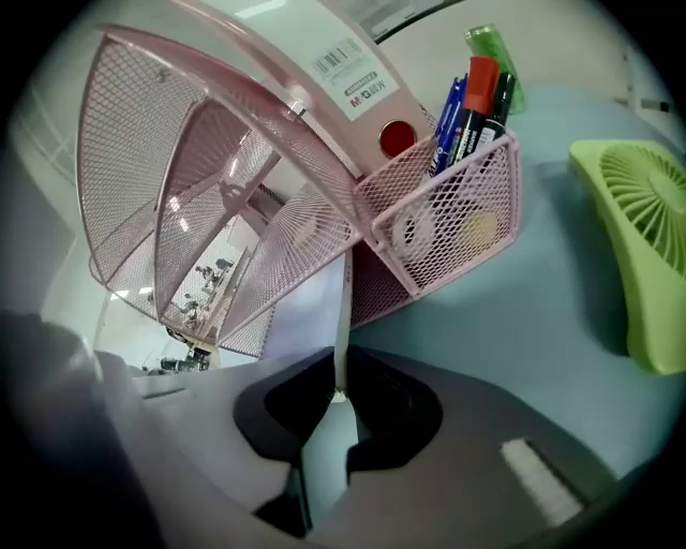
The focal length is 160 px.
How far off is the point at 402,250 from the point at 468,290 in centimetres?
6.2

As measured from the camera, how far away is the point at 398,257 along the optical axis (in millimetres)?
93

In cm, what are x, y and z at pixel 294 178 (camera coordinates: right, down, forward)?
(-25.9, -46.0, 75.0)

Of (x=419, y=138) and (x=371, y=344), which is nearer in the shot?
(x=419, y=138)

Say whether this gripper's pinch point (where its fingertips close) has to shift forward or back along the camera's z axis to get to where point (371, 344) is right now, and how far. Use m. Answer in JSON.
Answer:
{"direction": "forward", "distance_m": 0.023}

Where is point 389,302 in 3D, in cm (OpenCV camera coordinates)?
(3.9, 3.0, 13.4)

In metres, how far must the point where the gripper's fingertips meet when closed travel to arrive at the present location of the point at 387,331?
0.048

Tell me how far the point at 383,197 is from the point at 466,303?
100mm

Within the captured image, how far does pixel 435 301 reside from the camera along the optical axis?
11.2 cm

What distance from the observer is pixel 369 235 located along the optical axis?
0.074 meters

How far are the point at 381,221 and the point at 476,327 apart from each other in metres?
0.094

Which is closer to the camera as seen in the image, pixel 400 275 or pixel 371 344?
pixel 400 275

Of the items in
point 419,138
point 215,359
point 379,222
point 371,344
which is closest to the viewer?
point 379,222

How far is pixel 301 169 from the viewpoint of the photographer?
5.2 centimetres

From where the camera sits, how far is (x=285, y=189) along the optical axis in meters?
0.828

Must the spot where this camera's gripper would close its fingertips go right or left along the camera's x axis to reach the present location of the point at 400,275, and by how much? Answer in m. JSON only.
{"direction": "right", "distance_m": 0.042}

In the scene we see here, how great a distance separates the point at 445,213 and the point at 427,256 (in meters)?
0.030

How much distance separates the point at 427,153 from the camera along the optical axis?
92mm

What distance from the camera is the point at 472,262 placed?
10.0 centimetres

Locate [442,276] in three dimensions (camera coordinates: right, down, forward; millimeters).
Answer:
(72, 6, 108)

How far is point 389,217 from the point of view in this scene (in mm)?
70

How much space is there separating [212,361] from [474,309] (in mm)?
4912

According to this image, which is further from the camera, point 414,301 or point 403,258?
point 414,301

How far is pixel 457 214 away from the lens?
0.077 meters

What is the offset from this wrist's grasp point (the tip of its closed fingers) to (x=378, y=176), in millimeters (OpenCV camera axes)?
(32, -120, 1)

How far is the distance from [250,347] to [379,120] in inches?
11.31

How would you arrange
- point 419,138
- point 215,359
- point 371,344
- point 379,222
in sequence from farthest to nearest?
point 215,359 > point 371,344 > point 419,138 > point 379,222
